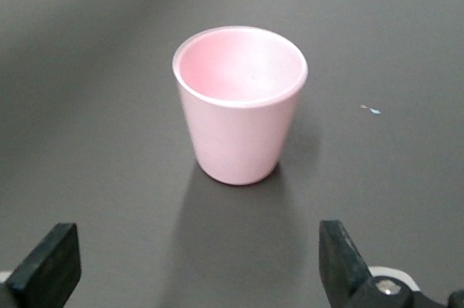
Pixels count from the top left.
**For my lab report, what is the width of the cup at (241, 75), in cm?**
6.8 centimetres

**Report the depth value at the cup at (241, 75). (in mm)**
276 millimetres

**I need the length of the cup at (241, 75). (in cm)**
9.9 centimetres

